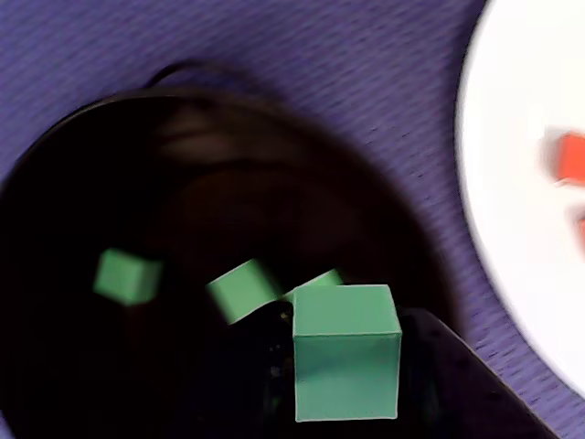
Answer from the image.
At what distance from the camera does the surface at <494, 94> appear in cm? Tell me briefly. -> 21.7 centimetres, roughly.
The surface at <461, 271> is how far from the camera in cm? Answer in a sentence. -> It's 22.3 centimetres away.
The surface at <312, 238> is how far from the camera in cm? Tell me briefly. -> Approximately 23.3 centimetres.
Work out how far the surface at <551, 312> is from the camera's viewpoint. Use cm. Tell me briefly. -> About 21.0 centimetres from the camera.
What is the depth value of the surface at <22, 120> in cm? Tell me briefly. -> Roughly 26.0 centimetres from the viewpoint.
